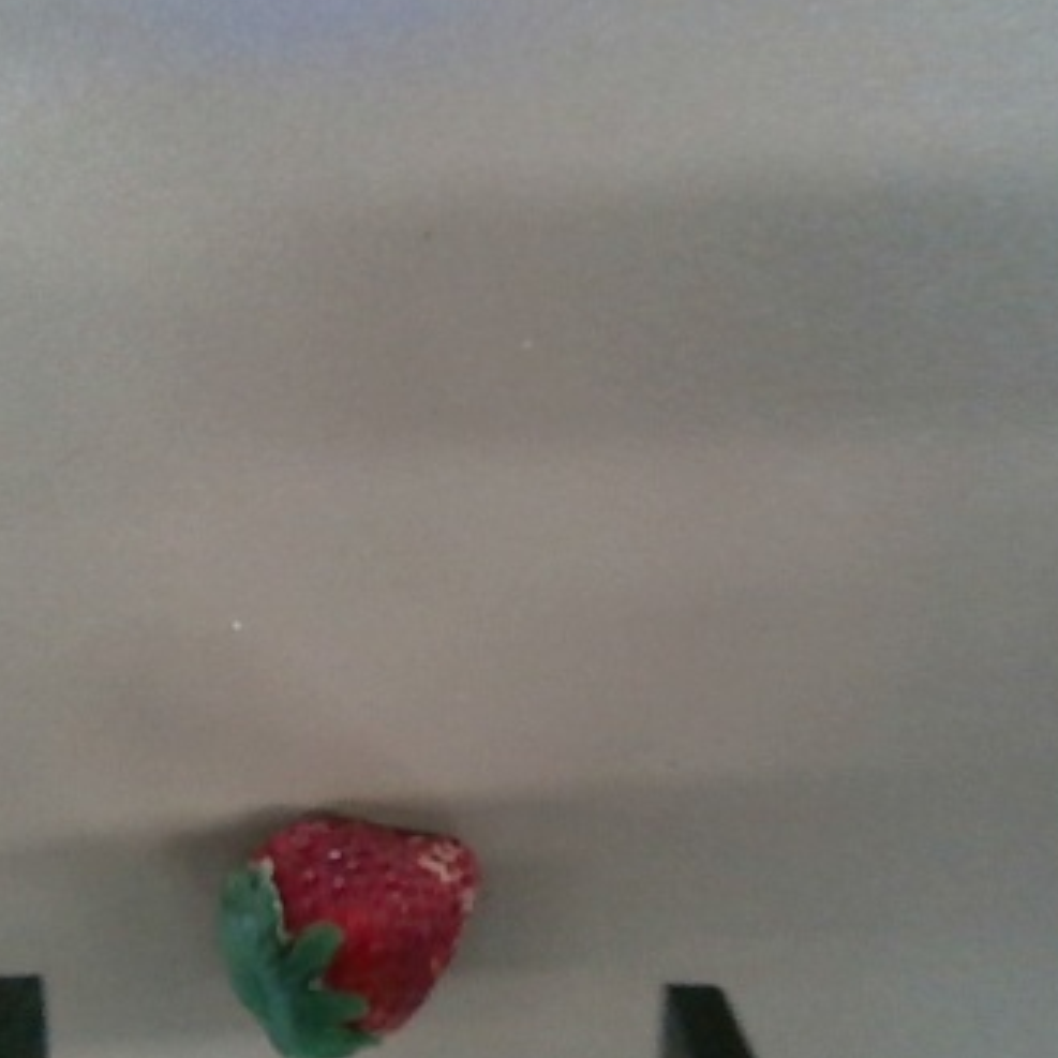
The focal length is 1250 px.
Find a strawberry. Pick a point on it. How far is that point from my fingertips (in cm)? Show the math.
Where the fingertips would meet: at (363, 1024), depth ≈ 16.4 cm
Strawberry: at (348, 911), depth ≈ 16.6 cm
Ahead = object depth − fingertip depth = 16.6 − 16.4 = 0.2 cm
Right of the fingertips ≈ -0.2 cm
Down from the fingertips ≈ -1.4 cm
Total distance = √(ahead² + right² + down²) = √(0.2² + (-0.2)² + (-1.4)²) = 1.4 cm
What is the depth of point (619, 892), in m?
0.190
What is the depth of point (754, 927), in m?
0.193
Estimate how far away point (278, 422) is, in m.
0.163
